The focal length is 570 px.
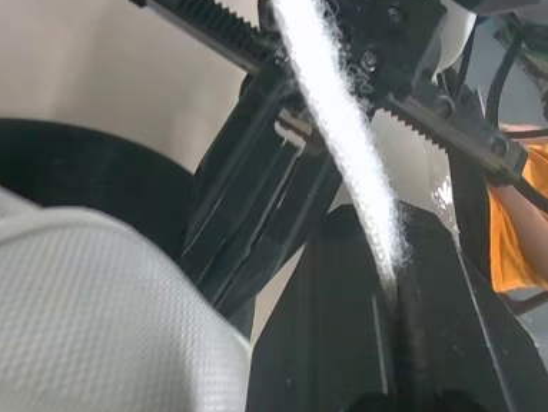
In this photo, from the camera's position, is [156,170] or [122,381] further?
[156,170]

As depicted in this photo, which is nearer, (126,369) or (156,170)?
(126,369)

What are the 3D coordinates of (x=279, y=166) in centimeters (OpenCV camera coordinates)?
(0.1, -0.9, 13.1)

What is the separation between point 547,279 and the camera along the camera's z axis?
90.2 centimetres

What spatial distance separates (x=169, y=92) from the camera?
20.9 cm

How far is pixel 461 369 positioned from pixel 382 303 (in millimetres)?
12

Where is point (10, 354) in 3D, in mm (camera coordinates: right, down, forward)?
(-39, 22, 88)

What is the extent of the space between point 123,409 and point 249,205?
54mm

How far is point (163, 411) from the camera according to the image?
9.0cm

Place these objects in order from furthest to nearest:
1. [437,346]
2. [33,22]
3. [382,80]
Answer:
[33,22], [382,80], [437,346]

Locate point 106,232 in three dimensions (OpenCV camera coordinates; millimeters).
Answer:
(-31, 5, 107)

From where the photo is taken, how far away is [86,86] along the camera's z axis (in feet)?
0.619

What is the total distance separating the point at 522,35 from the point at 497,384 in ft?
0.773

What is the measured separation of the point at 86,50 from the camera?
0.638 feet

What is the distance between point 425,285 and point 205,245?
0.070 metres

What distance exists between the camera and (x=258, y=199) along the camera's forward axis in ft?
0.424

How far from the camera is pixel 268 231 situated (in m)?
0.128

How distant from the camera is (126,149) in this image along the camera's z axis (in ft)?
0.492

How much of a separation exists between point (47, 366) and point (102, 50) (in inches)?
5.40

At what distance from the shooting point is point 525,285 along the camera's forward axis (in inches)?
36.56

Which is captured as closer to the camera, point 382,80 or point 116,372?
point 116,372

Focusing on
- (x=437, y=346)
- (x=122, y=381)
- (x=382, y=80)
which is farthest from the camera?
(x=382, y=80)

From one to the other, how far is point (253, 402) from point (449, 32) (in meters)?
0.119
